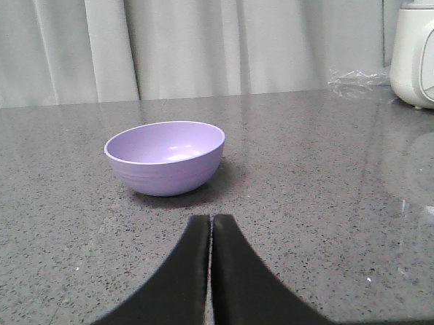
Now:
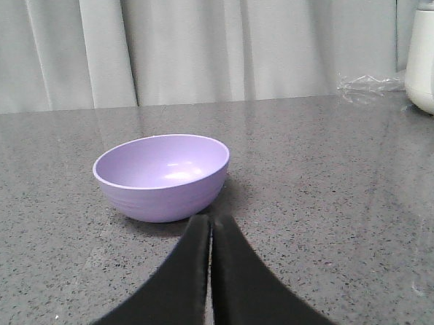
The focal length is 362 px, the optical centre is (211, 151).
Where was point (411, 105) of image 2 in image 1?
[396, 98]
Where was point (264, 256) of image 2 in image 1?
[254, 222]
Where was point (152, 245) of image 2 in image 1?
[157, 214]
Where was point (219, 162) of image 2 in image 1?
[215, 143]
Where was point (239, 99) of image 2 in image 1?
[235, 93]
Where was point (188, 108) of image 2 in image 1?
[187, 101]
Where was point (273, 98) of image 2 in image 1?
[268, 92]
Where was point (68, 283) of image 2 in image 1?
[86, 244]
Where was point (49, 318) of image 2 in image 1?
[71, 269]
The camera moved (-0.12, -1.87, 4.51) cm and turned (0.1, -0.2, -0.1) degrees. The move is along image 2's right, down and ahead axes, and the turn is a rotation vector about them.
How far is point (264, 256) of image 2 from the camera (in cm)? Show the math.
In image 1: (254, 222)
Lens distortion: small
With the camera's turn undone = (254, 222) rotated by (-0.1, 0.2, 0.1) degrees = (255, 223)
Shift in y = 223 - 256 = -33 px
Pixels from centre = 223 - 151 = 72 px
Depth = (focal length * move down - pixels from centre * move ahead) / shift = (362 * (-1.87) - 72 * 4.51) / (-33) = (-676.94 - 324.72) / (-33) = -1001.66 / (-33) = 30.4 cm
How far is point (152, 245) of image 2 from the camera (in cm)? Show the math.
In image 1: (157, 214)
Lens distortion: small
With the camera's turn undone = (157, 214) rotated by (-0.1, 0.2, 0.1) degrees = (158, 215)
Shift in y = 215 - 245 = -30 px
Pixels from centre = 215 - 151 = 64 px
Depth = (focal length * move down - pixels from centre * move ahead) / shift = (362 * (-1.87) - 64 * 4.51) / (-30) = (-676.94 - 288.64) / (-30) = -965.58 / (-30) = 32.2 cm
